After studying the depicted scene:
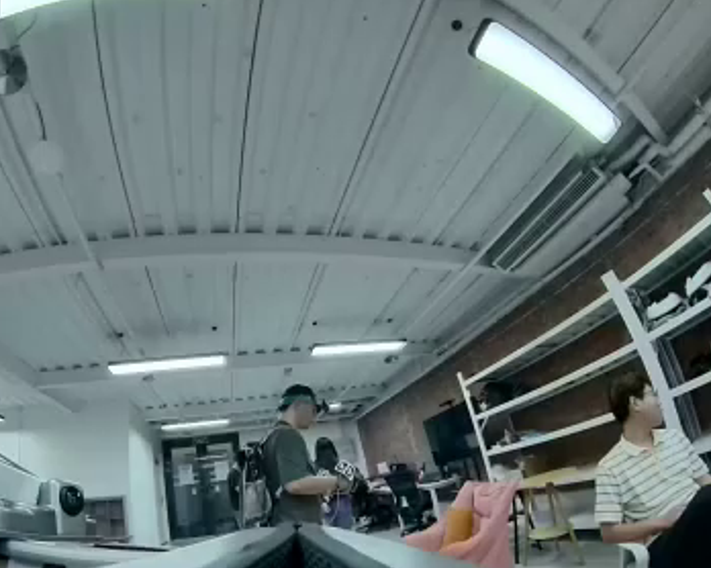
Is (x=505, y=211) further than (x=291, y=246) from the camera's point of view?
Yes

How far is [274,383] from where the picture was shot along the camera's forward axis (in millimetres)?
4757

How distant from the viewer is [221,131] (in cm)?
172.0

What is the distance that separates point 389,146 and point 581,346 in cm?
277.0

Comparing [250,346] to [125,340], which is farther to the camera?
[250,346]

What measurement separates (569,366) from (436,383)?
2.38m

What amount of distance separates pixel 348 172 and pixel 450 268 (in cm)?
140.8

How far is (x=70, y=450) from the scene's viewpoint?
9.375ft

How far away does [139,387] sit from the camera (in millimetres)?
3649

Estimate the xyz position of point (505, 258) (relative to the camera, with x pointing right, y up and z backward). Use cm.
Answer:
(150.5, 30.0, -312.3)

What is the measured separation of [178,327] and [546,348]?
396.8 centimetres

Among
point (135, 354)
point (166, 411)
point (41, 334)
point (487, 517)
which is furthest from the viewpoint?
point (166, 411)

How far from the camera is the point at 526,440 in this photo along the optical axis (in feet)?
9.00

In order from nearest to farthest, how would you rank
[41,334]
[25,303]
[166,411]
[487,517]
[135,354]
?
1. [487,517]
2. [25,303]
3. [41,334]
4. [135,354]
5. [166,411]

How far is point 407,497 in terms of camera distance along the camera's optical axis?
3.97 metres

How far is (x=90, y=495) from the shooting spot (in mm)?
2597

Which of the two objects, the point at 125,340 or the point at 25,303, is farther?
the point at 125,340

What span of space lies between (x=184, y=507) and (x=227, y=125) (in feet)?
17.36

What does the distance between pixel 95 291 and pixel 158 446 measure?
354.7 cm

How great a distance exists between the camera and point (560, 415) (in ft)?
9.91

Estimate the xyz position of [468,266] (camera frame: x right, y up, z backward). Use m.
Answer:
(1.111, 0.195, -3.096)

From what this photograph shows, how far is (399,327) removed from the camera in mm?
4319

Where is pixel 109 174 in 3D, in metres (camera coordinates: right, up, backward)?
(-1.484, 0.791, -1.609)
